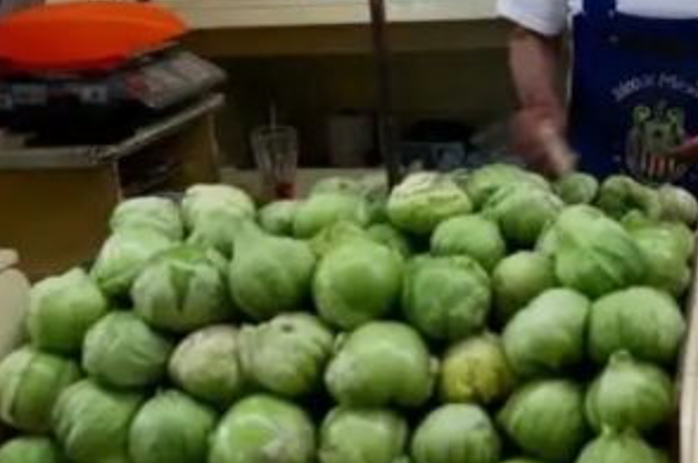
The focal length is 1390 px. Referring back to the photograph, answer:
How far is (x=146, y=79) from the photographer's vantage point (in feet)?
9.90

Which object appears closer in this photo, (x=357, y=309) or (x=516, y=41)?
(x=357, y=309)

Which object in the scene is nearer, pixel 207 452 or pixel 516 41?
pixel 207 452

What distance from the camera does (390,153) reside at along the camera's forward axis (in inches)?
58.6

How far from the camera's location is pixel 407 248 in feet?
3.90

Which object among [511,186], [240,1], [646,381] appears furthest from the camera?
[240,1]

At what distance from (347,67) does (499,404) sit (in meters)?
3.52

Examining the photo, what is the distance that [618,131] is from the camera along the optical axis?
7.41 feet

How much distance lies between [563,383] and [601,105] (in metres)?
1.30

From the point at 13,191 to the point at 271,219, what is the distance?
185 cm

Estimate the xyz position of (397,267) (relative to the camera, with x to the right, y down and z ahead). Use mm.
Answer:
(38, 28, 1084)

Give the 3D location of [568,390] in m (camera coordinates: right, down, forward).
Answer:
(0.16, 0.11, 1.01)

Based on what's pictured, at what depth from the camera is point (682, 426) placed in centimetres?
92

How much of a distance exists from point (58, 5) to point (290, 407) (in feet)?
7.53

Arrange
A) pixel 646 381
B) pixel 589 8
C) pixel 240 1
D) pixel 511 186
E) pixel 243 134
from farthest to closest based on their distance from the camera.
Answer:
pixel 243 134
pixel 240 1
pixel 589 8
pixel 511 186
pixel 646 381

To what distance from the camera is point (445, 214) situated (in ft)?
3.88

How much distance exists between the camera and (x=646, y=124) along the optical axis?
2.22 meters

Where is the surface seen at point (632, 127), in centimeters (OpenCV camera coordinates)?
(46, -17, 224)

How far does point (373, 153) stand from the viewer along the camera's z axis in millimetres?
4293

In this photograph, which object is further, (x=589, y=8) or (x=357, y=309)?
(x=589, y=8)

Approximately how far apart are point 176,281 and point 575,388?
31cm

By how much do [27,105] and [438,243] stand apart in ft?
6.62

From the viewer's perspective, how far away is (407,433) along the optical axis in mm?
1028
